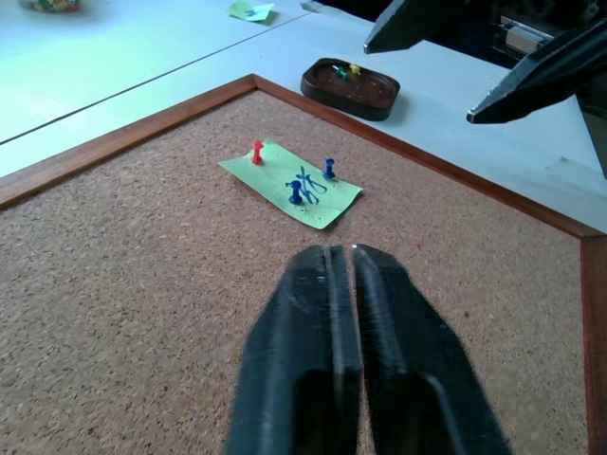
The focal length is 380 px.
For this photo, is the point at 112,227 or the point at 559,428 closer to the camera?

the point at 559,428

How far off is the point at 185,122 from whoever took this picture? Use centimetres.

about 25.7 cm

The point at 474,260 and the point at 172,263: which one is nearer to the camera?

the point at 172,263

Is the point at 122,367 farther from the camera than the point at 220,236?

no

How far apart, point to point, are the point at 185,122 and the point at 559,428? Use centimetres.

about 26.5 cm

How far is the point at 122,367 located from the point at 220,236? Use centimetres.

about 7.5 cm

